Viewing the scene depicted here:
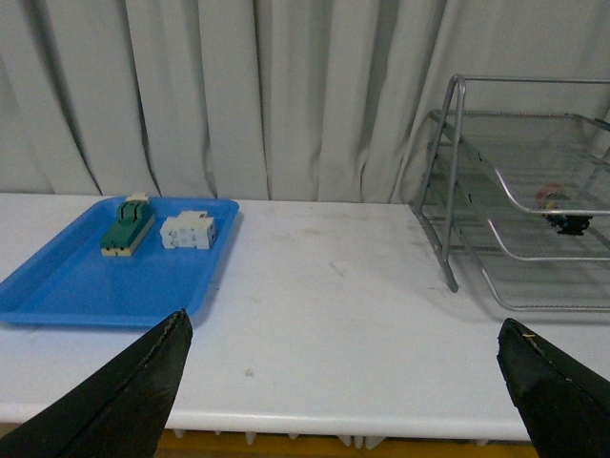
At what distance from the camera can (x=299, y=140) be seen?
68.5 cm

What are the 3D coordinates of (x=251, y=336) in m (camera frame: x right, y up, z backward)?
(-0.064, -0.120, -0.451)

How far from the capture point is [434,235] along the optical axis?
0.632 metres

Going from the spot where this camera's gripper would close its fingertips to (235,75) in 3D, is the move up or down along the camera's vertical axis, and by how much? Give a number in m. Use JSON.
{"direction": "up", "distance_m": 0.279}

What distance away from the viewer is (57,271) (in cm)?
55.3

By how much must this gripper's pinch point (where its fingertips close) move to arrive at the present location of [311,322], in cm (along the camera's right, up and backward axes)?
(-0.1, -8.8, -37.0)

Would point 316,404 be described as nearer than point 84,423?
No

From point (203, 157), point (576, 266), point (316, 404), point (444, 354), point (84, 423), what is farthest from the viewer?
point (203, 157)

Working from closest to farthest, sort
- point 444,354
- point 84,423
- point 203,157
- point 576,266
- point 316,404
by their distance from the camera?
point 84,423, point 316,404, point 444,354, point 576,266, point 203,157

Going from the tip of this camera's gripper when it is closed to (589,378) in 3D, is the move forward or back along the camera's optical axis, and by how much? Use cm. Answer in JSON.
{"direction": "back", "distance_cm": 2.6}

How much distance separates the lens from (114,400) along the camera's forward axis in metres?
0.068

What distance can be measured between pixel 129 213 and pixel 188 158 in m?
0.155

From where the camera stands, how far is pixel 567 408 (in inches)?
2.97

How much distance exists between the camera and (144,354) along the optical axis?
3.12 inches

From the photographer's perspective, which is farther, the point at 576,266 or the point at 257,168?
the point at 257,168

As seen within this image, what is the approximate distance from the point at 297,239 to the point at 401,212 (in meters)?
0.226

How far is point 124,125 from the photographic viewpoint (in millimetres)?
674

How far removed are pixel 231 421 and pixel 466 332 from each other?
0.292 metres

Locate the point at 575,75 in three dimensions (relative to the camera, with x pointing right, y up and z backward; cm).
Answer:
(44.2, 25.9, -61.6)

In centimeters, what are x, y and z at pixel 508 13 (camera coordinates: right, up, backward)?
(30.8, 33.4, -57.0)

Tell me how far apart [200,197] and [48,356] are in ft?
1.323

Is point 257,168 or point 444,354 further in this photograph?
point 257,168

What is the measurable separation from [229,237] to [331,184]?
0.729 ft

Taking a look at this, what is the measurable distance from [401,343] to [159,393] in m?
0.401

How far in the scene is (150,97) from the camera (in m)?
0.641

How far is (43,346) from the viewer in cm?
43.4

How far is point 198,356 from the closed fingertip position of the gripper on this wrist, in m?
0.364
